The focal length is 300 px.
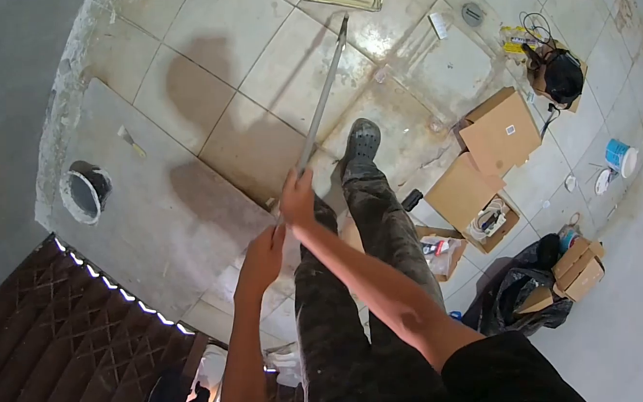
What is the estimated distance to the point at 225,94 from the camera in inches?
42.15

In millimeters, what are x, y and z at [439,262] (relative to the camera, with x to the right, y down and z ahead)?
(608, 319, 1429)

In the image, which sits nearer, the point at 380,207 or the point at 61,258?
the point at 380,207

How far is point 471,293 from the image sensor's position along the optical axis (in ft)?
5.29

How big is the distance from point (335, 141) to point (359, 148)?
11.3 centimetres

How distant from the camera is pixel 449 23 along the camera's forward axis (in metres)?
0.90

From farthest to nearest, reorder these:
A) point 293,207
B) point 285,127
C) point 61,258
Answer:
1. point 61,258
2. point 285,127
3. point 293,207

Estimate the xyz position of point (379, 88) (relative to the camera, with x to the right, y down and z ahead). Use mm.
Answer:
(226, -423, 1068)

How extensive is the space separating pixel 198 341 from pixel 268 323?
1.842ft

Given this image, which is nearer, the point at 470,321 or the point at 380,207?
the point at 380,207

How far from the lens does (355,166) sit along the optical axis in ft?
3.67

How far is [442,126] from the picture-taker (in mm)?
1117

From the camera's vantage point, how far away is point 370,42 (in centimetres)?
97.7

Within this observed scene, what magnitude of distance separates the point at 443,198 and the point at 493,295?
2.478 feet

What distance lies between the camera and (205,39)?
960mm

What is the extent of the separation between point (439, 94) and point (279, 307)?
1353mm

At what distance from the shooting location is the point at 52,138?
1.07 metres

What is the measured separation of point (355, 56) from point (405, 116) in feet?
1.00

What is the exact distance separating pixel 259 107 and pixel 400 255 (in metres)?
0.76

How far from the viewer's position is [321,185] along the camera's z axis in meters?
1.28

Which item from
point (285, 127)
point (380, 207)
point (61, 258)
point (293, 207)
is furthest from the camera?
point (61, 258)

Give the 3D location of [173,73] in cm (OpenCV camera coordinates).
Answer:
(-58.9, -51.2, 101.5)

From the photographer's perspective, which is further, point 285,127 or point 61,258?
point 61,258
